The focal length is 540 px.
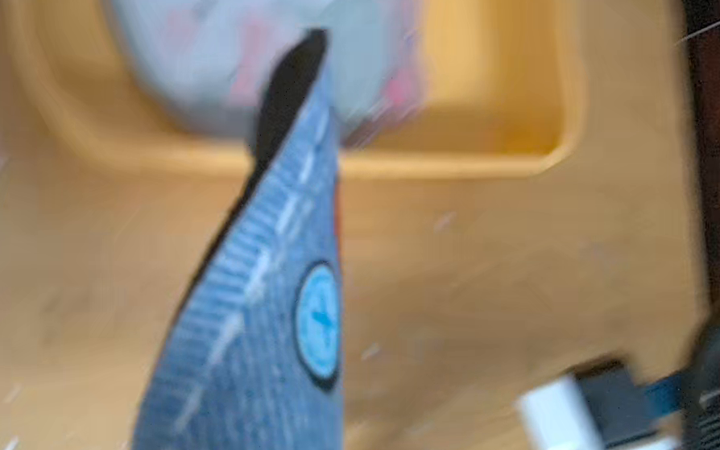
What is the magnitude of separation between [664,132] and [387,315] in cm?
43.9

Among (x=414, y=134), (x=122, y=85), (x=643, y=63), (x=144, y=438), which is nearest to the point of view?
(x=144, y=438)

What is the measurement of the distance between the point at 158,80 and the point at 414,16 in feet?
0.729

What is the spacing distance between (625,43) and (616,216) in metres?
0.179

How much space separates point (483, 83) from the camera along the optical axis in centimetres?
47.3

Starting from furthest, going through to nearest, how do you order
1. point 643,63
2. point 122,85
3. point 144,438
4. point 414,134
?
point 643,63 → point 414,134 → point 122,85 → point 144,438

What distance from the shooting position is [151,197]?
0.302 metres

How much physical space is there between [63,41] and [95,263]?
0.378 ft

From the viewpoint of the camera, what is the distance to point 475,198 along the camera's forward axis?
1.532 ft

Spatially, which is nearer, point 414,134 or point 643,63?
point 414,134

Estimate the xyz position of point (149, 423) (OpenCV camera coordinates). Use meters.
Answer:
(-0.025, 0.022, 0.059)

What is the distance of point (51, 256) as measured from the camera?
0.263 m

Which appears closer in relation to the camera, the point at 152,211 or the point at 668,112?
the point at 152,211

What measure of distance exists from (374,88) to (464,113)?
0.291 feet

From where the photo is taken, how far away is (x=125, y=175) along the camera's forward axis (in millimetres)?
293

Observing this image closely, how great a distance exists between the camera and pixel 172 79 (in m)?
0.316

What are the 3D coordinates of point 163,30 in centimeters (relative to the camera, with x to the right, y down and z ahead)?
(-11.8, -10.8, 31.9)

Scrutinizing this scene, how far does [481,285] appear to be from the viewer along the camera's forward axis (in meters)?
0.457

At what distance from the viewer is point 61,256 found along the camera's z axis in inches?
10.48

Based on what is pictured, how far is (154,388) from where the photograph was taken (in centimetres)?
6.0

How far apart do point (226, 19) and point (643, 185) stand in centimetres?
47.6

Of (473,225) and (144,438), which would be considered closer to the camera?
(144,438)

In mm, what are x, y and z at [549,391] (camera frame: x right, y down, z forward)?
(75, 64, 228)
